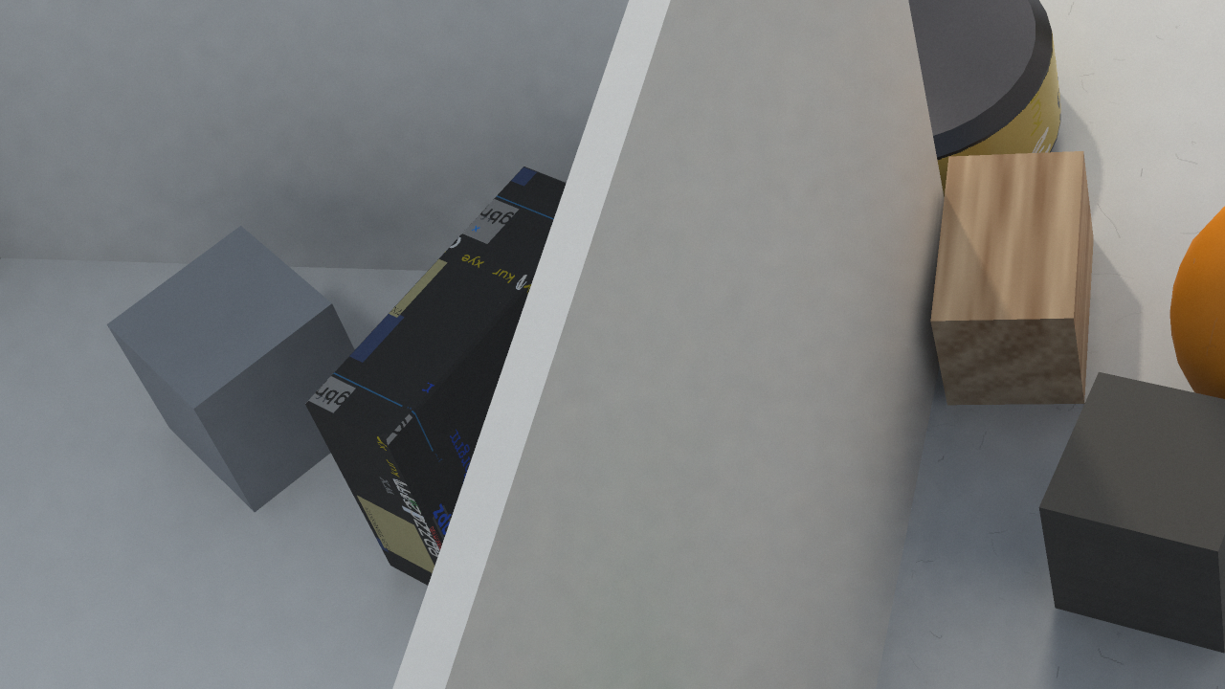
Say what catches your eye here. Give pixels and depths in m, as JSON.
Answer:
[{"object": "cube", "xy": [237, 363], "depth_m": 0.586}]

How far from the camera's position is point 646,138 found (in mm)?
362

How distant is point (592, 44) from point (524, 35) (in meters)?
0.017

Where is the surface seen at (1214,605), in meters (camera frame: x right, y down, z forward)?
(0.133, 0.058, 0.508)

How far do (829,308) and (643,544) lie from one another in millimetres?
125

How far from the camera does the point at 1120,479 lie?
0.509 metres

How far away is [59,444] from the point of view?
2.118 ft

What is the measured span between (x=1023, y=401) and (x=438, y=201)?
0.168m

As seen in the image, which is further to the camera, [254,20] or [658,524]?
[254,20]

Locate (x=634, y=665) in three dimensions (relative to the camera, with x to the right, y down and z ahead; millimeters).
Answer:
(4, 51, 367)

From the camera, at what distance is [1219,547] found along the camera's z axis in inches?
19.38

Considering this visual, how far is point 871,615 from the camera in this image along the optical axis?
52.9 centimetres

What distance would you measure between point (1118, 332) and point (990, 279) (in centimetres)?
4.5

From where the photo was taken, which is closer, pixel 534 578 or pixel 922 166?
pixel 534 578

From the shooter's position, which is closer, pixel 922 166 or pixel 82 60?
pixel 922 166

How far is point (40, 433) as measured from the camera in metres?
0.650

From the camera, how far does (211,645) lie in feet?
1.924

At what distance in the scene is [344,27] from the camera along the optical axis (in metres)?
0.585
